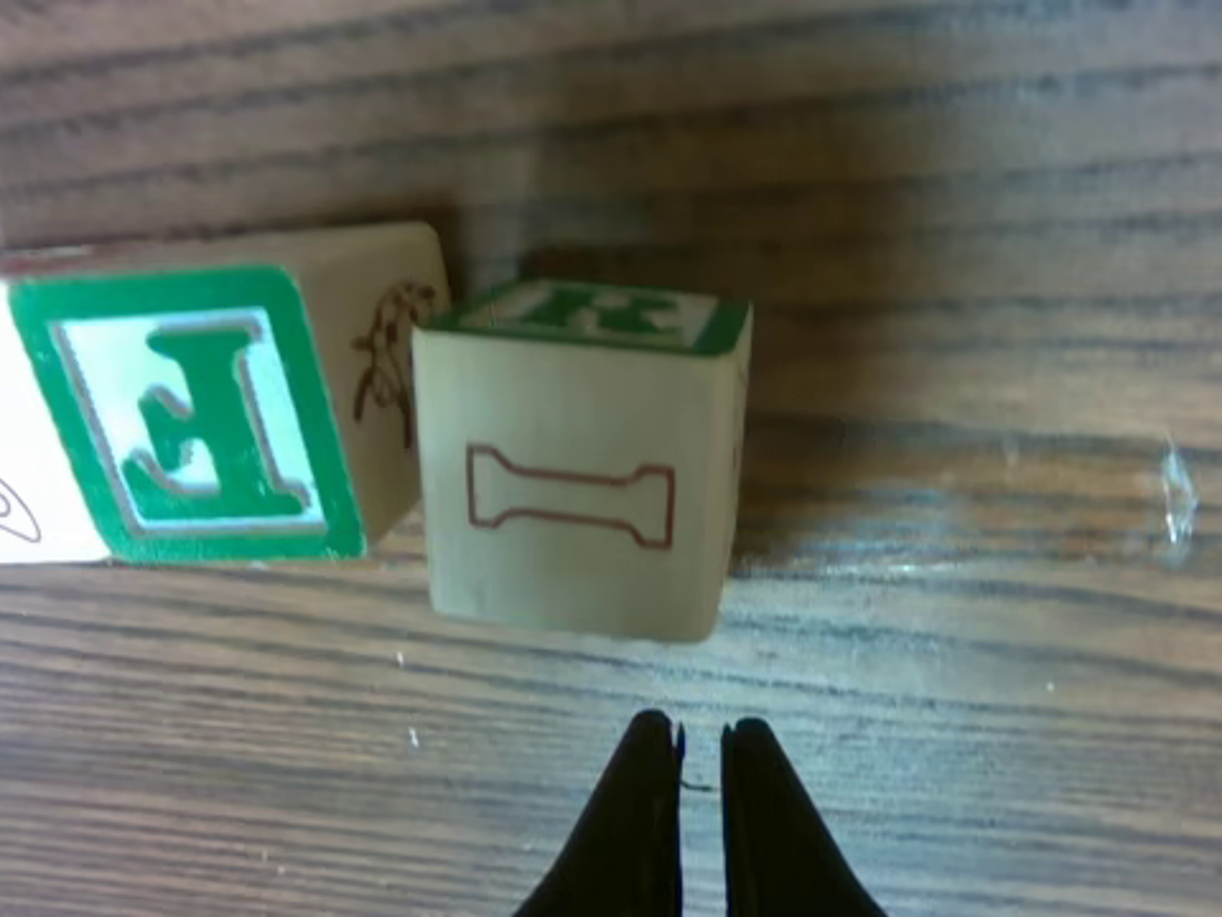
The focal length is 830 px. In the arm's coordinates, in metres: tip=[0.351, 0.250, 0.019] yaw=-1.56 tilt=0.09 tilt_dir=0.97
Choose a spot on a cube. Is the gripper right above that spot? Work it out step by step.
Cube: at (584, 378)
Spot straight below the gripper: (739, 634)
Gap right in the image: about -0.013 m
Gap up in the image: about 0.046 m
Image right, in the arm's axes = (cos(yaw), sin(yaw)) = (cos(-1.56), sin(-1.56)) = (0.011, -1.000)
Image up, in the arm's axes = (-sin(yaw), cos(yaw)) = (1.000, 0.011)
Move = gap right * image right + gap up * image up = -0.013 * (0.011, -1.000) + 0.046 * (1.000, 0.011) = (0.046, 0.014) m
Target = tip + move = (0.351, 0.250) + (0.046, 0.014) = (0.397, 0.264) m
Distance to move = sqrt(0.046^2 + 0.014^2) = 0.048 m
Lined up (within 0.02 m)? 0.048 >= 0.02, so no
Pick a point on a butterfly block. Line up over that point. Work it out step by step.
Butterfly block: at (169, 398)
Spot straight below the gripper: (739, 634)
Gap right in the image: about -0.054 m
Gap up in the image: about 0.044 m
Image right, in the arm's axes = (cos(yaw), sin(yaw)) = (cos(-1.56), sin(-1.56)) = (0.011, -1.000)
Image up, in the arm's axes = (-sin(yaw), cos(yaw)) = (1.000, 0.011)
Move = gap right * image right + gap up * image up = -0.054 * (0.011, -1.000) + 0.044 * (1.000, 0.011) = (0.043, 0.054) m
Target = tip + move = (0.351, 0.250) + (0.043, 0.054) = (0.394, 0.304) m
Distance to move = sqrt(0.043^2 + 0.054^2) = 0.069 m
Lined up to begin with (within 0.02 m)? 0.069 >= 0.02, so no
